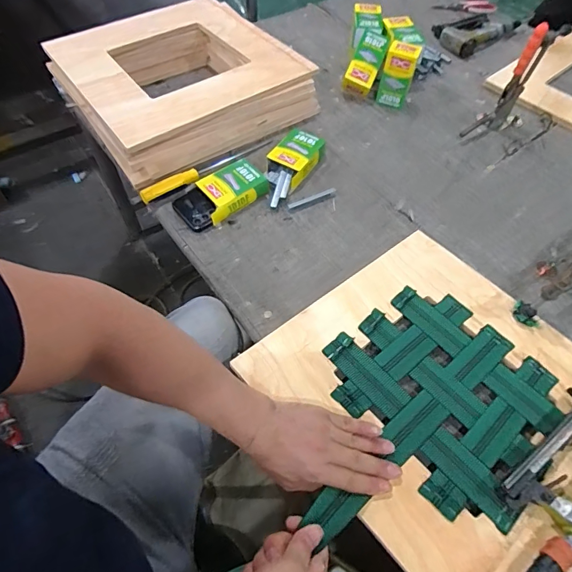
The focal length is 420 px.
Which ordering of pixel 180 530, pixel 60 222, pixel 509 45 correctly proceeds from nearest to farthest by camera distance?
pixel 180 530 → pixel 509 45 → pixel 60 222

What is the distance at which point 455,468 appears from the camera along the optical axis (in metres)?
0.508

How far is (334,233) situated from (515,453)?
0.422m

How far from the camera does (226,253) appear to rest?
0.705 meters

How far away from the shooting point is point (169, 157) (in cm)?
79.1

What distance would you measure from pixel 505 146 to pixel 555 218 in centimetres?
20.9

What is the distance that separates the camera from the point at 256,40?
36.62 inches

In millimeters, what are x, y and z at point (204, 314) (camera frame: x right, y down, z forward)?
(-123, 43, 625)

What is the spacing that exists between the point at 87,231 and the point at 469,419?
1342mm

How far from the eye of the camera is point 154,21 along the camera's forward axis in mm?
937

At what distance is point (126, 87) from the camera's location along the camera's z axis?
31.96 inches

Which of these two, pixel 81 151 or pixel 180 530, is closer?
pixel 180 530

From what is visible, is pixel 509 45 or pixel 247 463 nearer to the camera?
pixel 247 463

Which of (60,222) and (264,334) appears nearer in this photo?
(264,334)

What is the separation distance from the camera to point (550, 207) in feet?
2.617

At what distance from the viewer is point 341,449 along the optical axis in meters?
0.492

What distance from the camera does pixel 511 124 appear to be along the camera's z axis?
92.9 cm

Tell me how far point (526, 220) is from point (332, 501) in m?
0.618

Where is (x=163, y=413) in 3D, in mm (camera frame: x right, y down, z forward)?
(-158, 164, 536)

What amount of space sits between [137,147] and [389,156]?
1.618 ft

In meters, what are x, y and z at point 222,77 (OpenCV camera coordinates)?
(-0.129, -0.423, 0.842)

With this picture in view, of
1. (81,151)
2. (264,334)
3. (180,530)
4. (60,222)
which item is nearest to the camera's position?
(180,530)
